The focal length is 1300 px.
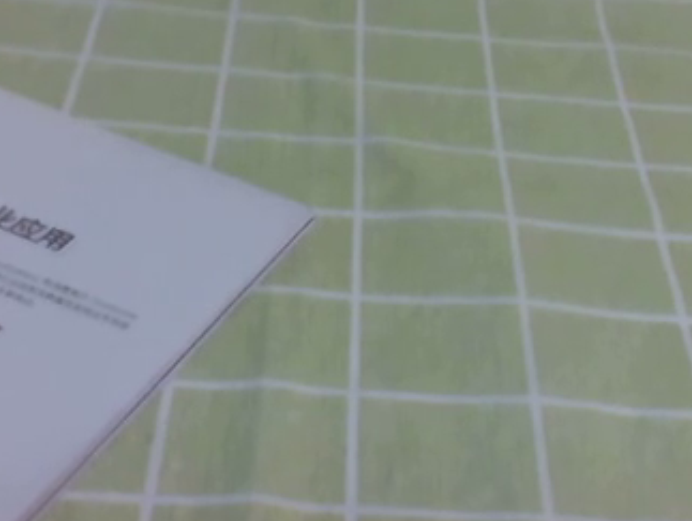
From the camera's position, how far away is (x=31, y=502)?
0.960 feet

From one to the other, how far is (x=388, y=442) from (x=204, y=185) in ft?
0.365

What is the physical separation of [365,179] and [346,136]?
0.074 feet

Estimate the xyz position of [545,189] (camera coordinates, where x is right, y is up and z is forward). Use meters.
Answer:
(0.062, 0.022, 0.401)

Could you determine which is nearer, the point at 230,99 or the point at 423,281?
the point at 423,281

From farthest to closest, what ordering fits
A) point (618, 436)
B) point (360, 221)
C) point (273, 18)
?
1. point (273, 18)
2. point (360, 221)
3. point (618, 436)

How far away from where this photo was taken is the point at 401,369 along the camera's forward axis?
335 millimetres

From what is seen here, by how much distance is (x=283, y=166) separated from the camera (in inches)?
15.72

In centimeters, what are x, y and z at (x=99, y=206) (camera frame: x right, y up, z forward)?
(-7.0, 1.5, 37.5)

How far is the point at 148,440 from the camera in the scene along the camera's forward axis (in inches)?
12.18

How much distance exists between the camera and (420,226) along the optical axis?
1.252 feet

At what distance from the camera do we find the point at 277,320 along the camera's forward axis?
345 mm

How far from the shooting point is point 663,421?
32.8cm

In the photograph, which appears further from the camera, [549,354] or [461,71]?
[461,71]

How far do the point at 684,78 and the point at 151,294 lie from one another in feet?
0.716

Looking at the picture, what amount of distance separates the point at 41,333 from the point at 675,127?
0.729ft

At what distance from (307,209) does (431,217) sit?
3.7 cm

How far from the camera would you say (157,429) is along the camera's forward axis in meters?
0.312

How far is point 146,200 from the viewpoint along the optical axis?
380 millimetres

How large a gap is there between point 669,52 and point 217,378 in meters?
0.234

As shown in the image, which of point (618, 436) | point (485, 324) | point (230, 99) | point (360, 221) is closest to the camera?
point (618, 436)

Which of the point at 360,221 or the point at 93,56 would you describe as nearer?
the point at 360,221

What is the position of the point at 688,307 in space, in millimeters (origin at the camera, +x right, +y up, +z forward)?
(97, -13, 364)
